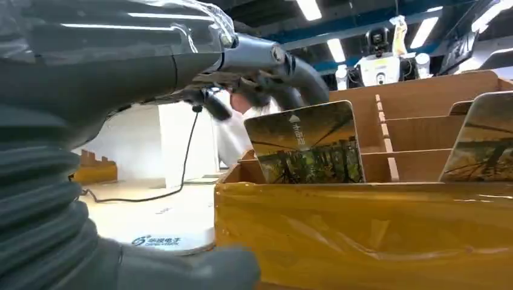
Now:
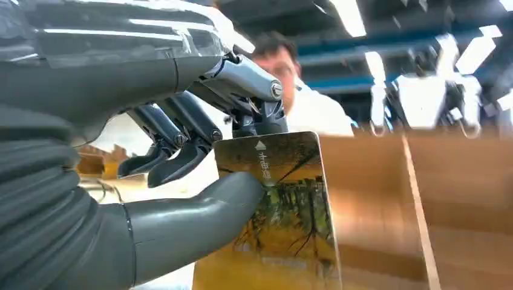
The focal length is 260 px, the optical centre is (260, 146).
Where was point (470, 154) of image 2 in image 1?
[420, 95]
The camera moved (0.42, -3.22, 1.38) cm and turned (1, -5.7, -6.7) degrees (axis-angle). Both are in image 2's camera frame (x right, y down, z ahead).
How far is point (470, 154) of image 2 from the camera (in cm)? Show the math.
In image 1: (420, 95)
Lens distortion: small
With the camera's turn undone = (420, 95) rotated by (-1, 5.7, 6.7) degrees = (463, 118)
Parallax in y = 118 - 154 = -36 px
Pixels from centre = 118 - 146 = -28 px
Depth = (focal length * move down - pixels from centre * move ahead) / parallax = (260 * (-3.22) - (-28) * 1.38) / (-36) = (-837.2 - (-38.64)) / (-36) = -798.56 / (-36) = 22.2 cm
